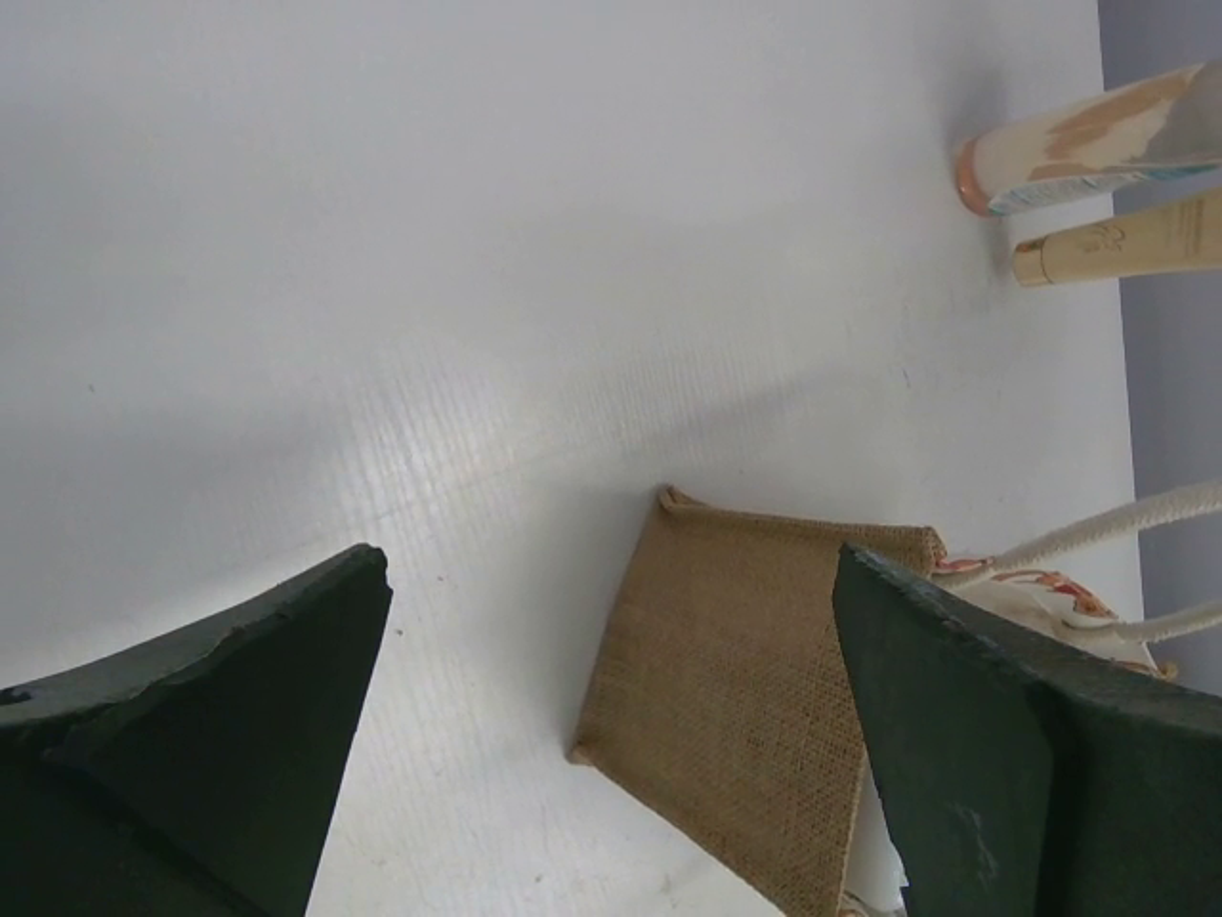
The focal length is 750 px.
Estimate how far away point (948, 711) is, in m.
0.094
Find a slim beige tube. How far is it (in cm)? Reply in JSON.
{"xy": [1177, 237], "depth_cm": 43.2}
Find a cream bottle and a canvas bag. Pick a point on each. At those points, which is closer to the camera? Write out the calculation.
Cream bottle: at (1152, 128), depth ≈ 39.5 cm
Canvas bag: at (718, 715), depth ≈ 29.0 cm
Depths: 29.0 < 39.5
Answer: canvas bag
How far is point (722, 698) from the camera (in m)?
0.290
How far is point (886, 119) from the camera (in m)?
0.446
